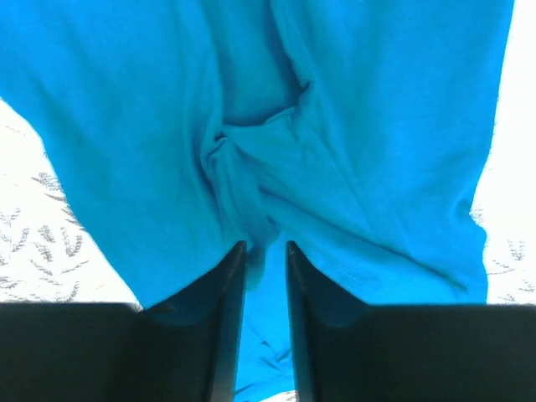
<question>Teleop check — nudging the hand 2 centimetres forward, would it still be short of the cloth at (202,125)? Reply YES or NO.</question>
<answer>YES.</answer>
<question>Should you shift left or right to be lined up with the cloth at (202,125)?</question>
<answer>left</answer>
